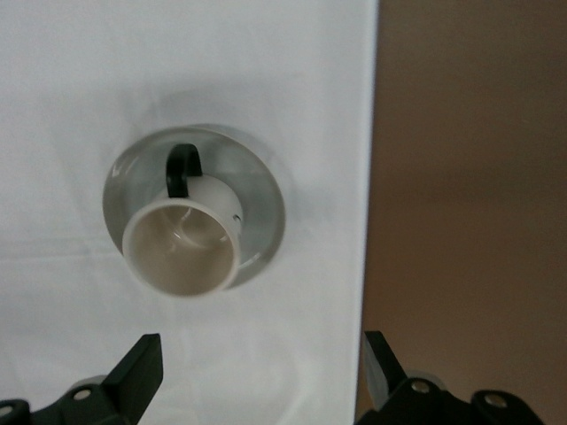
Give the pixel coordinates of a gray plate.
<258, 188>
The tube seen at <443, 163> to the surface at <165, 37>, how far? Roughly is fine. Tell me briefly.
I can't answer that: there isn't a tube in the photo.
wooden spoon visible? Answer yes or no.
No
